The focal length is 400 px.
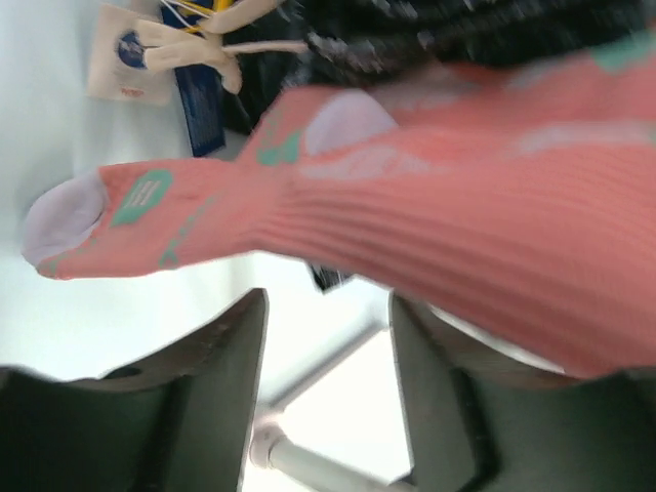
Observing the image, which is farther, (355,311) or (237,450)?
(355,311)

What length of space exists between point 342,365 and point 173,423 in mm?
337

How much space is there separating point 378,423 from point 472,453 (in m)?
0.406

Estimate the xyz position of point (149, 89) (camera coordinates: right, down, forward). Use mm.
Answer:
(-139, -122, 299)

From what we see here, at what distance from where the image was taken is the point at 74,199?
0.239 metres

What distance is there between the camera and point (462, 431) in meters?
0.071

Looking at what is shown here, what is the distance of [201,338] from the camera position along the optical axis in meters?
0.098

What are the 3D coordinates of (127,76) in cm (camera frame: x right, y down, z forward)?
(-15.1, -12.8, 28.9)

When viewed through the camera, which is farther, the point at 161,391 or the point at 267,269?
the point at 267,269

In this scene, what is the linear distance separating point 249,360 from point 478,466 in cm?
7.0

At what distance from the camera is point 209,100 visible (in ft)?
1.025

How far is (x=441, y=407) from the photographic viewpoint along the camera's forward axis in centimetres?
8.4

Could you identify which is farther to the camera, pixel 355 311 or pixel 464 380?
pixel 355 311

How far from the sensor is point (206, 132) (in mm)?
313

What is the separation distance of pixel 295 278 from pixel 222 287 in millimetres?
78

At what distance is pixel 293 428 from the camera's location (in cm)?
34.9

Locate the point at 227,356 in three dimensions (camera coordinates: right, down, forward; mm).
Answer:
(-25, 25, 93)

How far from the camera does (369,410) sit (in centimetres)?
43.3

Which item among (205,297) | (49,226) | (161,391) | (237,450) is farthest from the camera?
(205,297)

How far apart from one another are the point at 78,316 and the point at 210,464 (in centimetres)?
23.7

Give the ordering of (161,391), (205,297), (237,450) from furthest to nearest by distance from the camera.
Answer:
(205,297), (237,450), (161,391)

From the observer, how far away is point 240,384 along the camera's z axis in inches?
4.18
